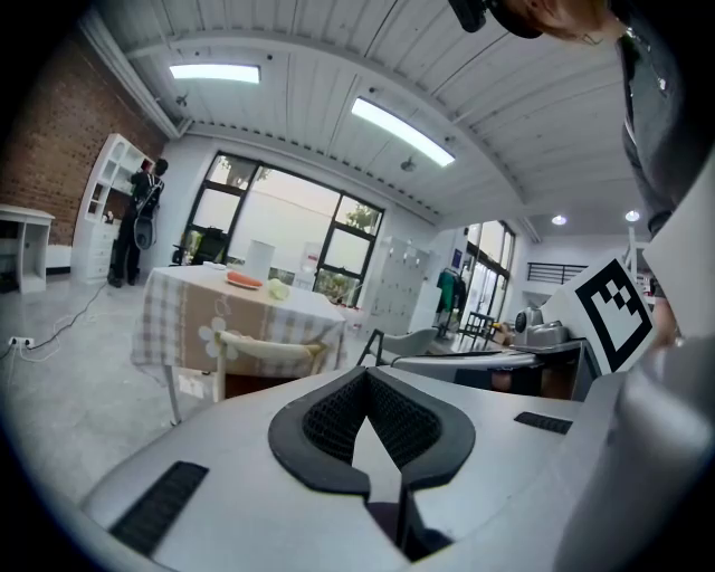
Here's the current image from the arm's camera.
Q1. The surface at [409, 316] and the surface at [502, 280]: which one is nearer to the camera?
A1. surface at [409, 316]

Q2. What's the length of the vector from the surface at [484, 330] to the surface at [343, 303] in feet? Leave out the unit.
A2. 12

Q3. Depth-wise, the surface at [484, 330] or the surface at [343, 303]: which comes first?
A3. surface at [343, 303]

